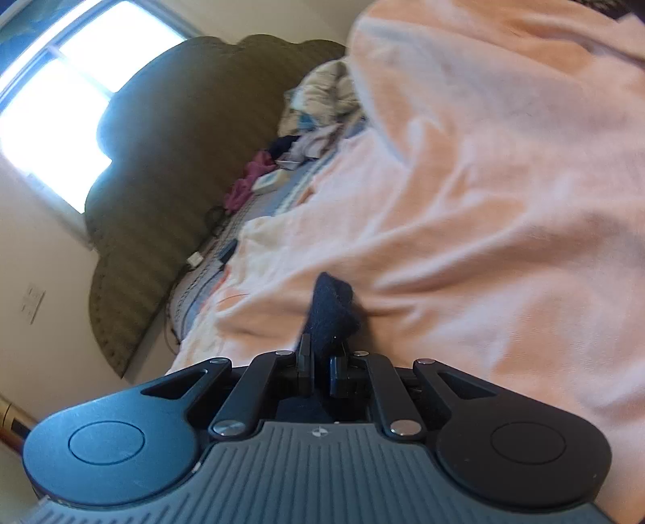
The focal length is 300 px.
Could you tell me how far apart the spot at (326, 111) and the spot at (437, 308) really are?
76.3 cm
How far is the spot at (92, 375) from where the picture was taken?
94.1 cm
Which is nearer to the camera, would you say: the spot at (326, 111) or the spot at (68, 268)?
The spot at (326, 111)
For this image, determine the depth of the spot at (260, 387).
7.3 cm
